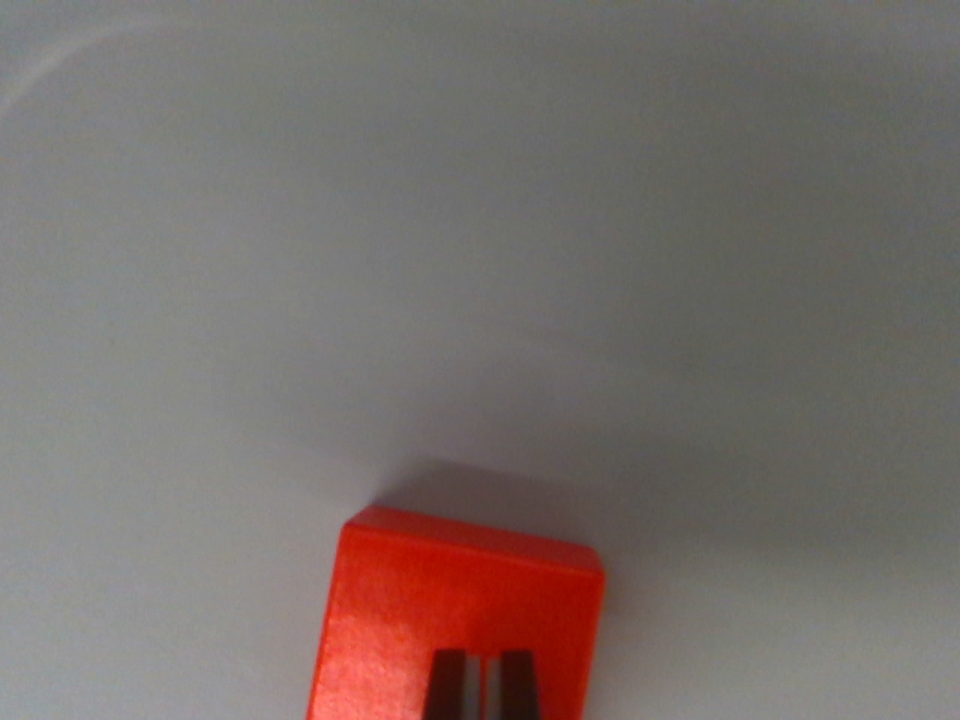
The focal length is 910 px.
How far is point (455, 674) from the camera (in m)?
0.137
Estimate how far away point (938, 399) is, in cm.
16.5
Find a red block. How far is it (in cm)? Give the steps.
Pixel: (425, 584)
Edge pixels: (327, 610), (590, 656)
Size in pixels = sqrt((590 - 327)^2 + (656 - 610)^2) = 267 px
Actual size: about 4.3 cm
Distance = focal length * actual size / size in pixels = 910 * 4.3 / 267 = 14.7 cm
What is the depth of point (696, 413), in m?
0.167
